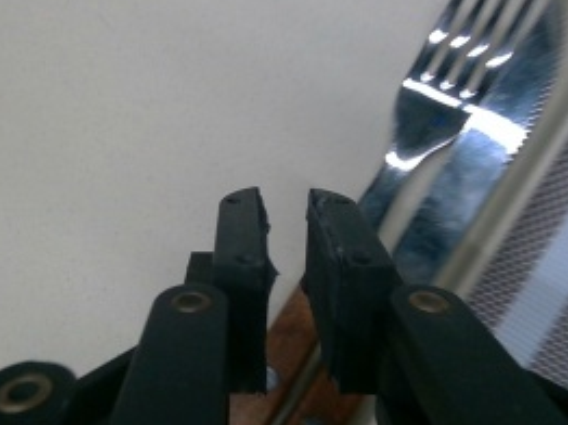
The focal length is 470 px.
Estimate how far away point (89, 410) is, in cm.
6.2
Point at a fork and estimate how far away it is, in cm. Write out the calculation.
Position in the image: (467, 53)
Edges: (416, 60), (479, 97)
Size in the image = √((479 - 416)² + (97 - 60)²) = 73 px
Physical size ≈ 2.2 cm
Depth = focal length · physical size / size in the image = 470 · 2.2 / 73 = 14.2 cm
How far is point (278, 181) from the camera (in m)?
0.15
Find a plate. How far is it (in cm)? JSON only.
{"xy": [48, 89], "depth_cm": 18.0}
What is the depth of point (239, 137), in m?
0.16
